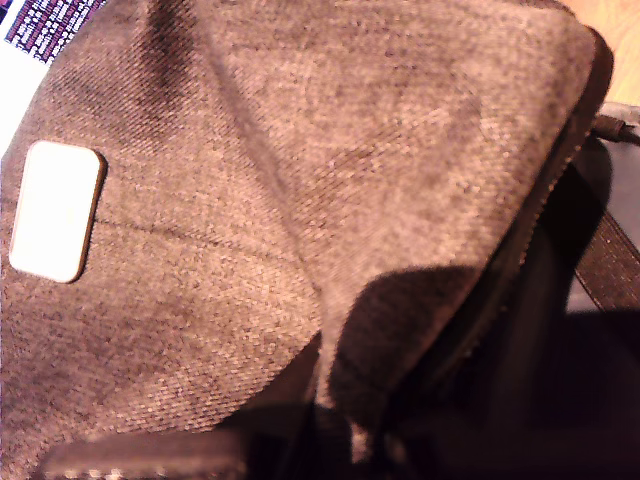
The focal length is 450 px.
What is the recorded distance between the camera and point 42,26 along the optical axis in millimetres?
415
